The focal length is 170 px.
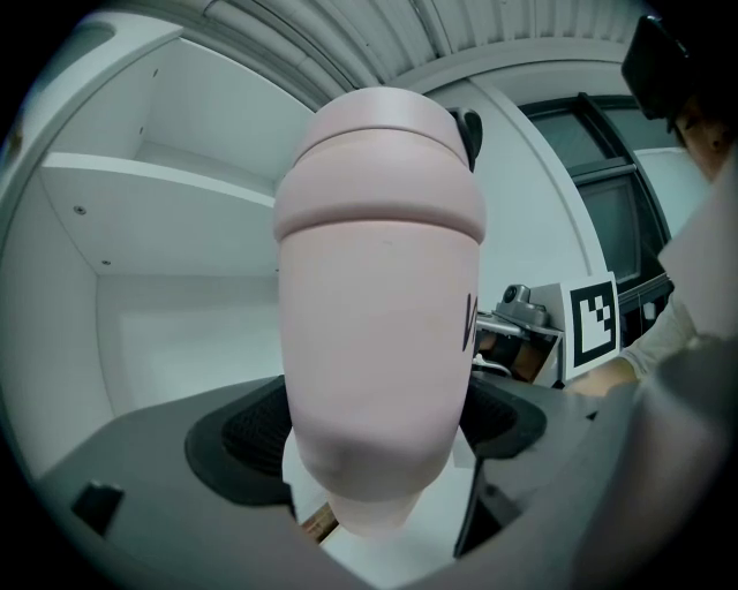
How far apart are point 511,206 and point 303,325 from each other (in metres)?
0.930

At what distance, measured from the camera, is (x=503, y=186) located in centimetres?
61.8

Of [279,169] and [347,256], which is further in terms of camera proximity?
[279,169]

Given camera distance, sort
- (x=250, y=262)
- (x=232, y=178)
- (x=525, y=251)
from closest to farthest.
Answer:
(x=250, y=262) < (x=232, y=178) < (x=525, y=251)

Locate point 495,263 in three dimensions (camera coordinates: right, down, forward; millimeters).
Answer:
(532, -121, 658)

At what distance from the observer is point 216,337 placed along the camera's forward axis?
0.751ft

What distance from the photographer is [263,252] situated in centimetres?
23.4

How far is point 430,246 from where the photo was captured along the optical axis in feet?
0.177

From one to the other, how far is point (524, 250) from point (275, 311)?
911mm

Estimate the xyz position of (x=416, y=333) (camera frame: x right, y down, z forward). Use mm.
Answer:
(14, 14, 55)

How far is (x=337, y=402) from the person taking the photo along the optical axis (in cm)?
5.6

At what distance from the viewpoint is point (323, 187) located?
54mm

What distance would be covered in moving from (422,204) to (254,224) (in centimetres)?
18.8

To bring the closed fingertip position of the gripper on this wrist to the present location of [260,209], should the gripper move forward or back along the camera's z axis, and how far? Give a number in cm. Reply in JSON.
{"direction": "forward", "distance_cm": 3.3}

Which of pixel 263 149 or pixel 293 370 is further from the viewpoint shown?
pixel 263 149

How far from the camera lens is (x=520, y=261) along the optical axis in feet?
1.971

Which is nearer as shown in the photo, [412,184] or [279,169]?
[412,184]

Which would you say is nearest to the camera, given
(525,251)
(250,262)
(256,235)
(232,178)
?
(256,235)

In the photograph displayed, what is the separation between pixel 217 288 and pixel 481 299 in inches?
34.32

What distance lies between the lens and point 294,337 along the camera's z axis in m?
0.064

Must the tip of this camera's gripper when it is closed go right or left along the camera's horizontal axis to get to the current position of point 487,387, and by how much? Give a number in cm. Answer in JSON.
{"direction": "right", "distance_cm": 4.5}

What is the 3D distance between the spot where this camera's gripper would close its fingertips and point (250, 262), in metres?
0.270

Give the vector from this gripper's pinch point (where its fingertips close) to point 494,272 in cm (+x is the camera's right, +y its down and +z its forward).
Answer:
(51.8, -13.4, 55.2)

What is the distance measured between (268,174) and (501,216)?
891 millimetres

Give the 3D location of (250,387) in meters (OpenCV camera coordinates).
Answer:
(-0.057, 0.045, 0.066)

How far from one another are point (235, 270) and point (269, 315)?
0.111 m

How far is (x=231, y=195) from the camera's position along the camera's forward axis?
0.112 meters
